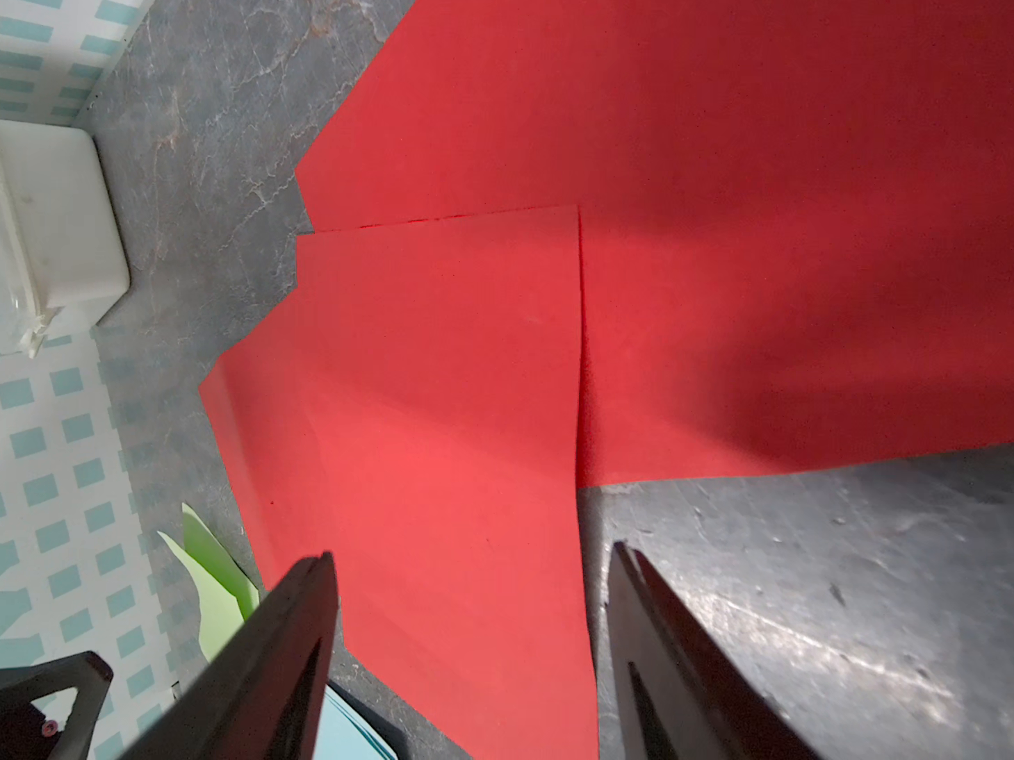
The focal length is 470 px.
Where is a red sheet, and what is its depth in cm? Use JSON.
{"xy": [392, 402], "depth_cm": 19.4}
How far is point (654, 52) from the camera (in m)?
0.103
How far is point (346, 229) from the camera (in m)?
0.193
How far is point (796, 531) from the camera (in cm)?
10.4
